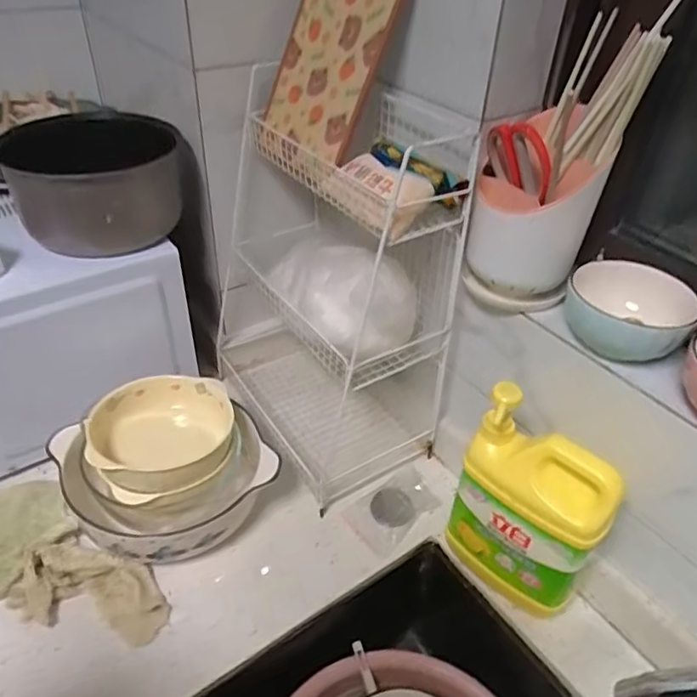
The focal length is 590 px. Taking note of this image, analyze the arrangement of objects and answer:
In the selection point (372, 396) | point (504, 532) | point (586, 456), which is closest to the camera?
point (586, 456)

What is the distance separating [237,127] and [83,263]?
24.8cm

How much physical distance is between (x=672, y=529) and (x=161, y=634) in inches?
20.86

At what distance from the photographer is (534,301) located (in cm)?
61.8

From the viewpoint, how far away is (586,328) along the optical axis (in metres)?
0.528

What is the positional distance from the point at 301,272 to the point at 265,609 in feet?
1.248

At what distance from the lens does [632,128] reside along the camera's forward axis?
0.529m

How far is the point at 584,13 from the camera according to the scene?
56.9 cm

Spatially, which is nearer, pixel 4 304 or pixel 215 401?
pixel 4 304

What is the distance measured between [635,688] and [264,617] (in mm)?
401

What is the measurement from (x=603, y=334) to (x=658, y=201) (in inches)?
9.91

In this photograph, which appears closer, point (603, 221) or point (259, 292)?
point (603, 221)

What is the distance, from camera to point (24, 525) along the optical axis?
2.277 ft

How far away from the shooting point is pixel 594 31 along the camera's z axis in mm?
555

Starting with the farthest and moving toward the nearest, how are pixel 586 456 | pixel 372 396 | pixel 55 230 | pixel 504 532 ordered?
pixel 372 396 → pixel 55 230 → pixel 504 532 → pixel 586 456

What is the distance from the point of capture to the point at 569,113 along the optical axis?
1.919ft

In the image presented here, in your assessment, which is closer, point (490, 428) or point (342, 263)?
point (490, 428)

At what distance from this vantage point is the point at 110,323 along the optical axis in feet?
2.434

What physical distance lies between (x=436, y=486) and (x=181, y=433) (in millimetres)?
358

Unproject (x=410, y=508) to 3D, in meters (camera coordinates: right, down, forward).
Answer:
(0.077, 0.200, 0.729)

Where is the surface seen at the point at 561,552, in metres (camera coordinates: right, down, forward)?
(0.203, 0.195, 0.558)

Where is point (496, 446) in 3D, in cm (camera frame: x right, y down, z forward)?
(14.7, 9.7, 57.8)

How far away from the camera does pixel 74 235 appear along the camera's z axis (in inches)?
28.32
